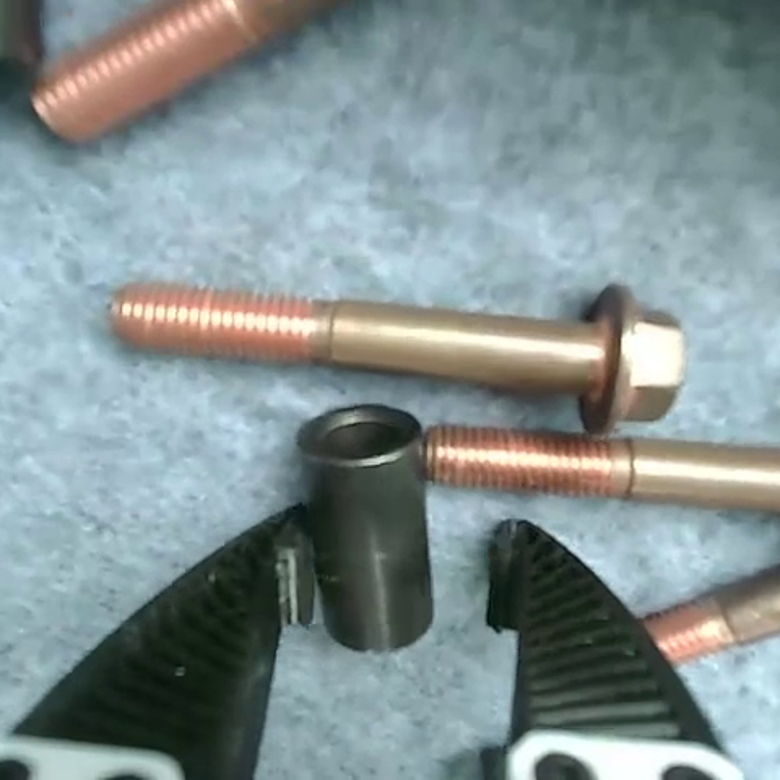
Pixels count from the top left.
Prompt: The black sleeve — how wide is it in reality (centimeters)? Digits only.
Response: 1.7

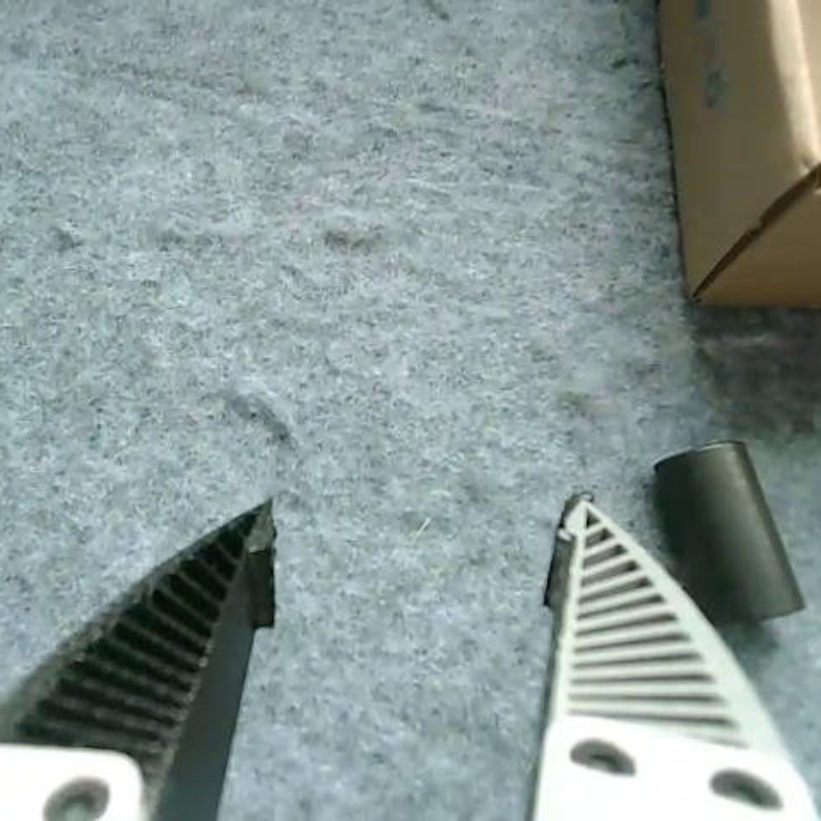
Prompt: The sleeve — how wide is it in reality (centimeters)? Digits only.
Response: 2.1

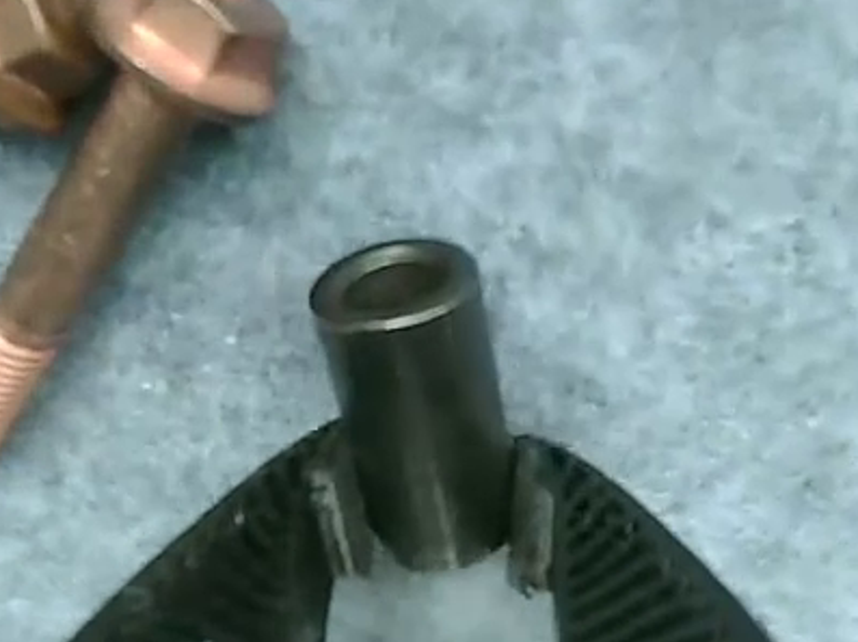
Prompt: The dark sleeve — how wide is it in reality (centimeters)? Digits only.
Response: 1.7

